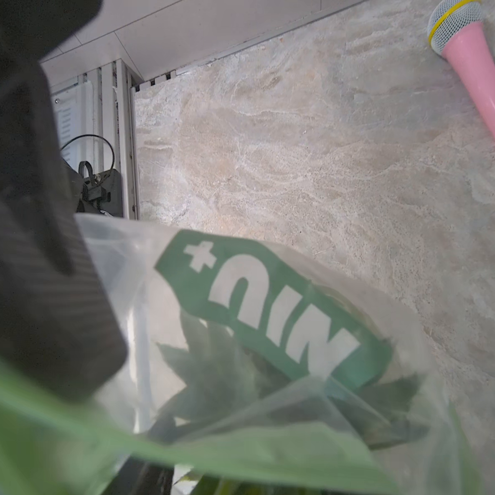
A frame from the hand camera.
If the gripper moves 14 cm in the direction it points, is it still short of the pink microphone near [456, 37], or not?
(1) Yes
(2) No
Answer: 1
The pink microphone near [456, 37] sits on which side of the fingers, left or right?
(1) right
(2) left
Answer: 1
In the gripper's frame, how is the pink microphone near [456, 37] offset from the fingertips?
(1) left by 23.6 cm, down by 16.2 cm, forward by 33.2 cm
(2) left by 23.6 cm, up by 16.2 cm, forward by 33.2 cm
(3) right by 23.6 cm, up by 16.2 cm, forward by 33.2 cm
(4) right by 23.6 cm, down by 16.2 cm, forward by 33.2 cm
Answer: 3
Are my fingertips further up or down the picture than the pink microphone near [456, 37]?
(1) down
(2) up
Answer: 1
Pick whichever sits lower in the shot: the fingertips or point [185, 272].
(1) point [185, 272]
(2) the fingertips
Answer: 2
